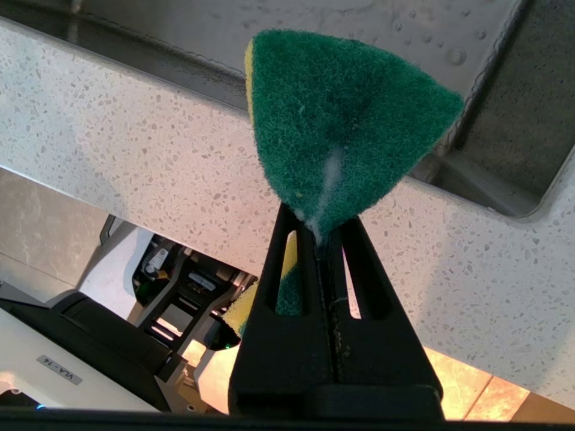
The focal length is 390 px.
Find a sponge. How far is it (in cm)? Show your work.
Location: (338, 120)
Opposite edges: (268, 30), (399, 181)
Apparent size = √((399 − 268)² + (181 − 30)²) = 200 px
Physical size ≈ 5.0 cm
Depth = focal length × physical size ÷ apparent size = 390 × 5.0 ÷ 200 = 9.8 cm
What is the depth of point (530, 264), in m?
0.242
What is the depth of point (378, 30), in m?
0.408
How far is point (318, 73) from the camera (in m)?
0.095
